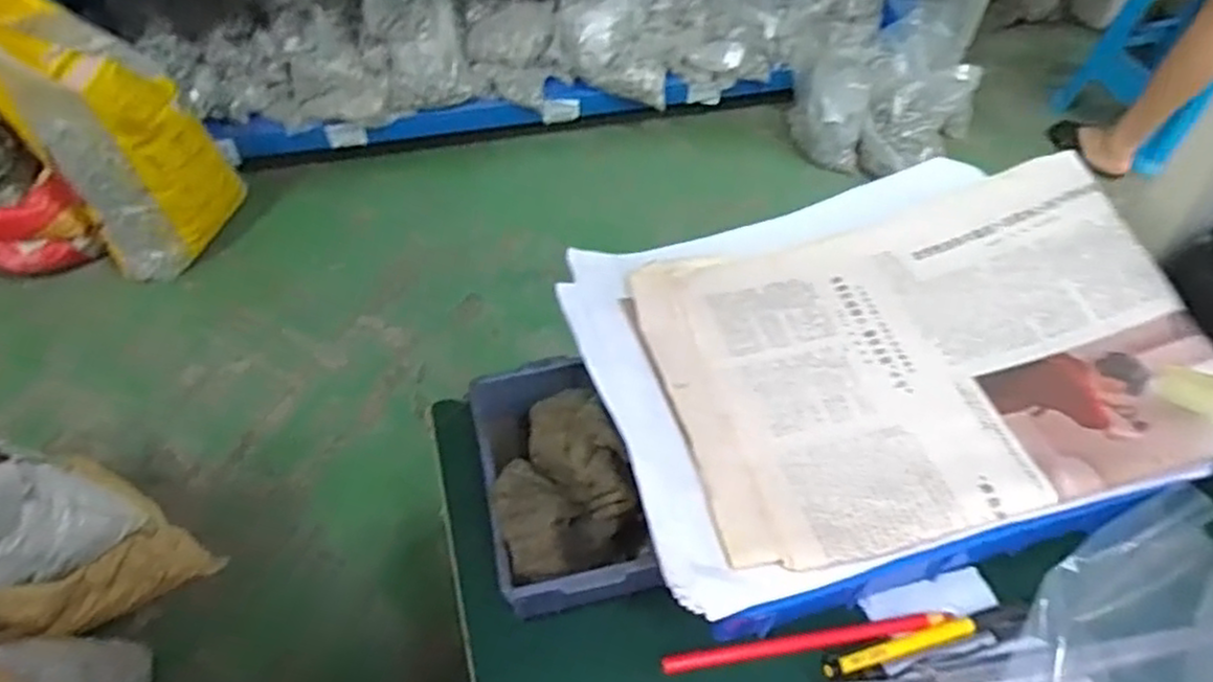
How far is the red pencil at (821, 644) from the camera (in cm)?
41.3
